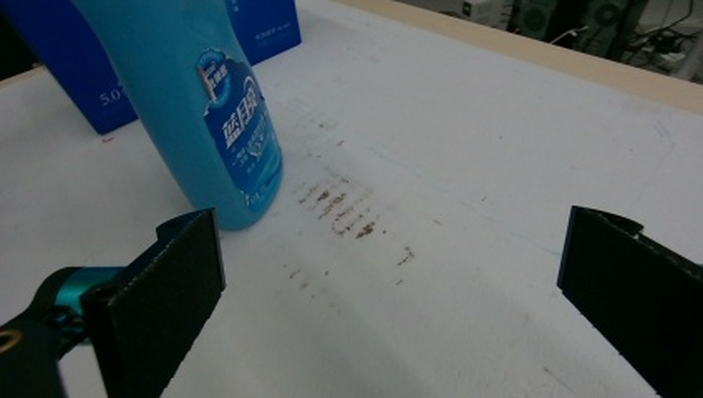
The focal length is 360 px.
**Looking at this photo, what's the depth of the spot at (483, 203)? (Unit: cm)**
24.7 centimetres.

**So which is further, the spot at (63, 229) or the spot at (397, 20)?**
The spot at (397, 20).

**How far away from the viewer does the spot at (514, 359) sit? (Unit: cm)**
17.9 centimetres.

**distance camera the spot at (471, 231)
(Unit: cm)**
23.2 centimetres.

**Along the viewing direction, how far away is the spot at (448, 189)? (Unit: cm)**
25.8 centimetres.

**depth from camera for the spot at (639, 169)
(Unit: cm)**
25.4 centimetres.

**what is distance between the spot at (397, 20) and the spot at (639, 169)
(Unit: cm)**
33.0 centimetres.

